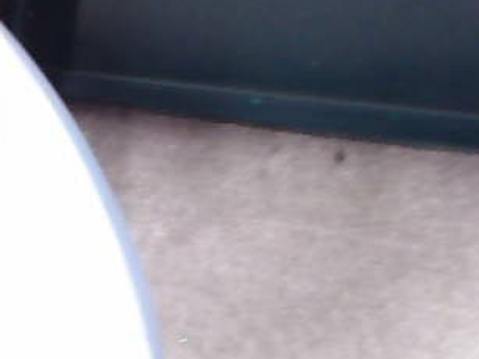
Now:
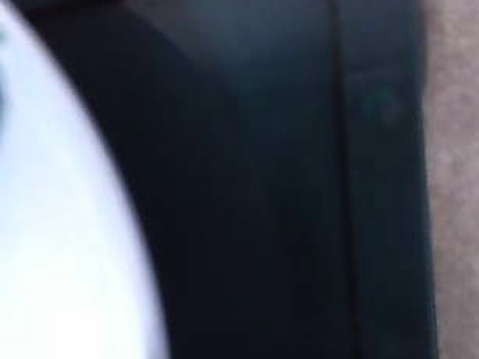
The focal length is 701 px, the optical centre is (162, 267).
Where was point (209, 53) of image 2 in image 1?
out of view
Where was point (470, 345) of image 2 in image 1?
out of view
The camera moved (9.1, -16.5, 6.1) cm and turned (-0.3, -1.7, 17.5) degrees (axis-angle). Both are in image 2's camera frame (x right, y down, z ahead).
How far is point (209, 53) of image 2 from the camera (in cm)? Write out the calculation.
Match in image 1: out of view, so can't triangulate
Depth ≈ 13.4 cm
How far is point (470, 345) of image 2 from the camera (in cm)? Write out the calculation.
Match in image 1: out of view, so can't triangulate
Depth ≈ 12.1 cm
